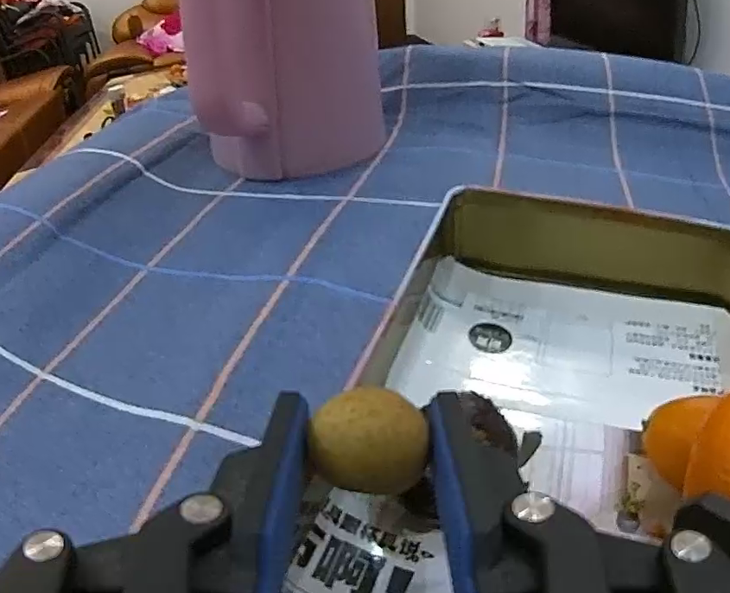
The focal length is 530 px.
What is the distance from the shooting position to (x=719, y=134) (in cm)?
34.9

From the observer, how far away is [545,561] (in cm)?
6.7

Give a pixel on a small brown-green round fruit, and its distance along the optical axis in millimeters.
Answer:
[367,435], 106 millimeters

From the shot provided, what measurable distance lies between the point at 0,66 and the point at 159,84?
2.326 metres

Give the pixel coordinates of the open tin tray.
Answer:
(590,217)

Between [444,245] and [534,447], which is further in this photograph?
[444,245]

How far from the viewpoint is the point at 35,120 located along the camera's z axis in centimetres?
227.4

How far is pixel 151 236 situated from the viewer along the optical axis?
0.302 metres

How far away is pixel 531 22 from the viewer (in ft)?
6.923

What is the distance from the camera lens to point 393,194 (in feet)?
1.069

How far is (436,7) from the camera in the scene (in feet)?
11.542

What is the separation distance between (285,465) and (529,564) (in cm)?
4.6

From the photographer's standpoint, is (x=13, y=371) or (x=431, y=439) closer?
(x=431, y=439)

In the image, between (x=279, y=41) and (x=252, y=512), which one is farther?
(x=279, y=41)

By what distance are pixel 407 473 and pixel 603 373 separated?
4.96 inches

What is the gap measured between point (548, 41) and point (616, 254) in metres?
2.195

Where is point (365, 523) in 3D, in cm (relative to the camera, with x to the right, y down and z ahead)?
(0.0, 6.9, 15.0)

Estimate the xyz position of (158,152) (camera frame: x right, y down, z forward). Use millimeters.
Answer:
(-160, -110, 375)

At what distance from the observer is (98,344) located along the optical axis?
22.5 centimetres
